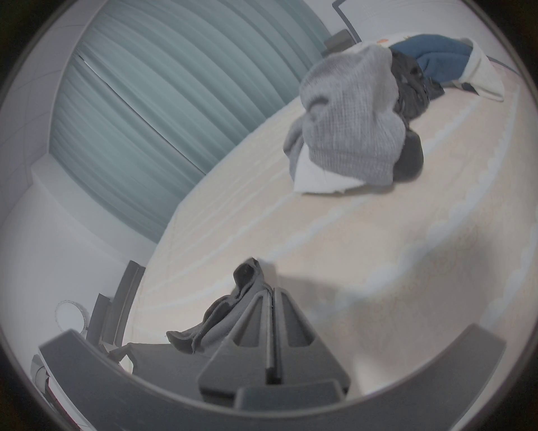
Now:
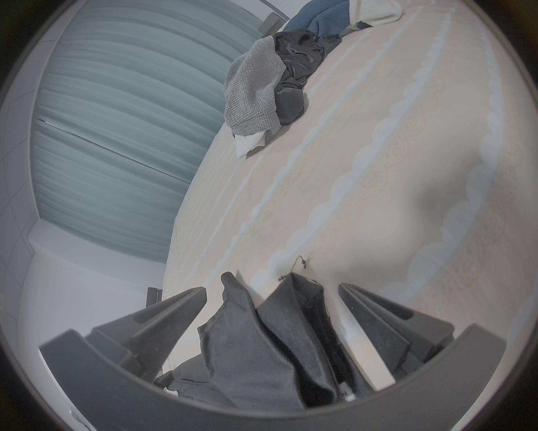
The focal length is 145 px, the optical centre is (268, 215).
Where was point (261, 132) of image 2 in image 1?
[360, 181]
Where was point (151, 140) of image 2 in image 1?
[180, 116]
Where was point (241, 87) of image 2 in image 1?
[363, 97]
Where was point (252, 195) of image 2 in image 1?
[314, 273]
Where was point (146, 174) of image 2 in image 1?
[164, 149]
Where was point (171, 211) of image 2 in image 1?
[177, 194]
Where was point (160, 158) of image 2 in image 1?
[183, 138]
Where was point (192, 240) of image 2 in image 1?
[191, 255]
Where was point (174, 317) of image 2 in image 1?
on the gripper
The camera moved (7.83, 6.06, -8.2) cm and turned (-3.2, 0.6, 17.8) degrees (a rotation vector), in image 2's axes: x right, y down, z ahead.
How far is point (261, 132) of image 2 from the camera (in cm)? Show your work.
Match in image 1: (360, 181)
Lens distortion: too large to triangulate
Estimated depth ≈ 19.4 cm
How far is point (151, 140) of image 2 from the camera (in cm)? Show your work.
Match in image 1: (180, 116)
Lens distortion: too large to triangulate
Estimated depth ≈ 102.0 cm
